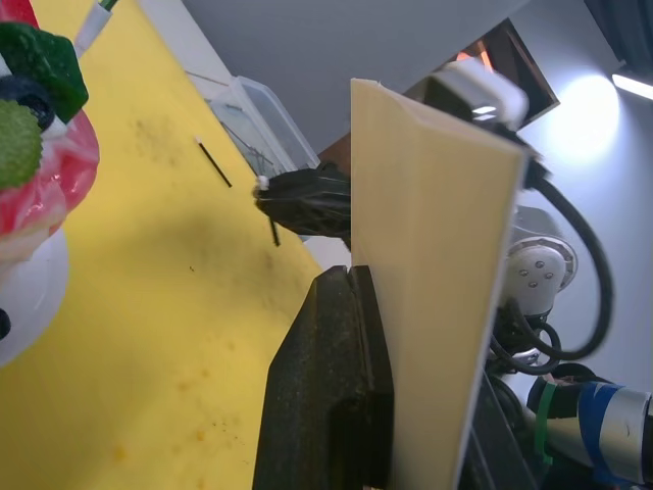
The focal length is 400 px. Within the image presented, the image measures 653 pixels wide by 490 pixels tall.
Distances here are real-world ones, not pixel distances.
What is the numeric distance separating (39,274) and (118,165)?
0.119m

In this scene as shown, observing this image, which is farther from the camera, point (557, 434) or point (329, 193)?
point (557, 434)

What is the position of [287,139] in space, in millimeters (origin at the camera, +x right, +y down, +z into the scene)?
(-58, -151, 597)

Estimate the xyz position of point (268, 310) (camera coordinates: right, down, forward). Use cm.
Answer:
(-4.5, 5.5, 31.6)

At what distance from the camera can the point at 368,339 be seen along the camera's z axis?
64 millimetres

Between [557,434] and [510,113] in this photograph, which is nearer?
[510,113]

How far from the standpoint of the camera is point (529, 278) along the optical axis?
0.844 feet

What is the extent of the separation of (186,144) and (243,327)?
0.575ft

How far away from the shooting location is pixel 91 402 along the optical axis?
161 mm

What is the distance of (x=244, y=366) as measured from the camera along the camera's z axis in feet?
0.830

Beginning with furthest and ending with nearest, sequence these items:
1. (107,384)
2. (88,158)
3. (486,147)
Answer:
(107,384), (88,158), (486,147)

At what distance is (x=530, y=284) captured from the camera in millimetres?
260

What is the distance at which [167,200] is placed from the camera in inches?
11.20

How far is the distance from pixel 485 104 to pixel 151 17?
0.486 metres

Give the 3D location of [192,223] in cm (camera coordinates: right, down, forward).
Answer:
(-9.8, -1.3, 29.5)

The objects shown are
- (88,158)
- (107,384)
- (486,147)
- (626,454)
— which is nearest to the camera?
(486,147)

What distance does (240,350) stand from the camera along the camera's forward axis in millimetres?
259

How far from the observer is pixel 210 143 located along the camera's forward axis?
39.9 centimetres

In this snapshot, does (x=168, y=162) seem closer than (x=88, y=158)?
No

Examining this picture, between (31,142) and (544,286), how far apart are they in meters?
0.275

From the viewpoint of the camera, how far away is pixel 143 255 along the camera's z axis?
0.233 meters

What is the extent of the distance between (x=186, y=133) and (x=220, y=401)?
0.808 ft

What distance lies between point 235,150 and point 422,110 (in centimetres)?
40.1
